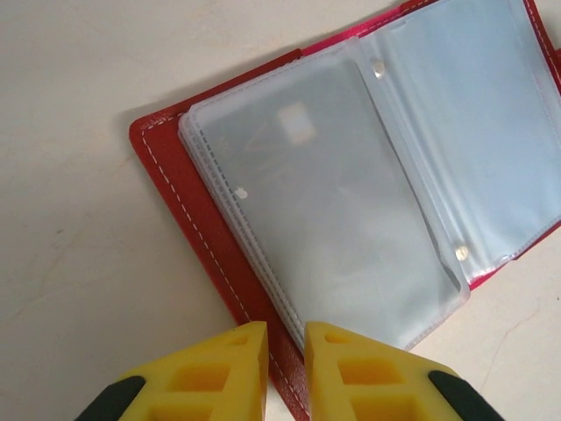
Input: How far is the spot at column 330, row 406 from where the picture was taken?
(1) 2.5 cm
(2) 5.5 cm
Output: (2)
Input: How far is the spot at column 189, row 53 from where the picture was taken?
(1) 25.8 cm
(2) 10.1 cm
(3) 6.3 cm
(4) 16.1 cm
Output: (2)
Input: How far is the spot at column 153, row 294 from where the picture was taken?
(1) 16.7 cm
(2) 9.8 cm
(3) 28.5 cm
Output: (2)
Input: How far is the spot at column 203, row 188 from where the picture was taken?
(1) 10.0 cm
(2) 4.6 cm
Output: (1)
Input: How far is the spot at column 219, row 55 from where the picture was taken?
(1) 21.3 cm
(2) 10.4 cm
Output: (2)
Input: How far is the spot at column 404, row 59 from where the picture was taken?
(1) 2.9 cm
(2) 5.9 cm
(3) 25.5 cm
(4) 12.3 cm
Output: (4)
